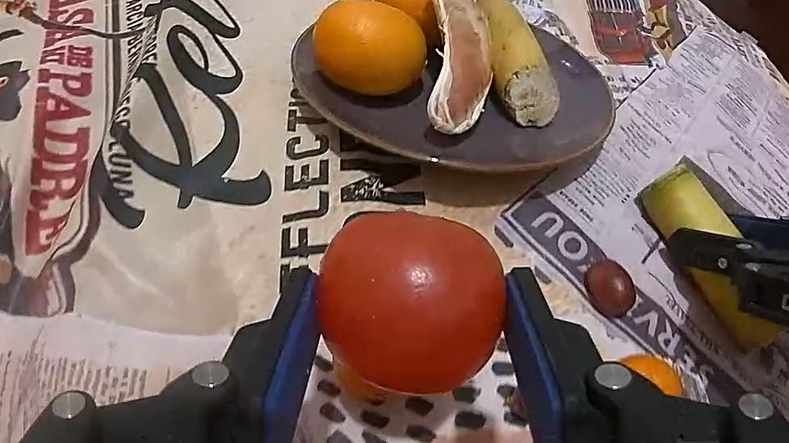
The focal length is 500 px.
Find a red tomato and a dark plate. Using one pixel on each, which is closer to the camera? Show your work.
Red tomato: pixel (411, 302), depth ≈ 10.3 cm
Dark plate: pixel (393, 124), depth ≈ 26.0 cm
Comparison: 10.3 < 26.0
Closer to the camera: red tomato
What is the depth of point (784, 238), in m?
0.203
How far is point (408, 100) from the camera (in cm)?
28.3
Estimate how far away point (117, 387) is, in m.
0.155
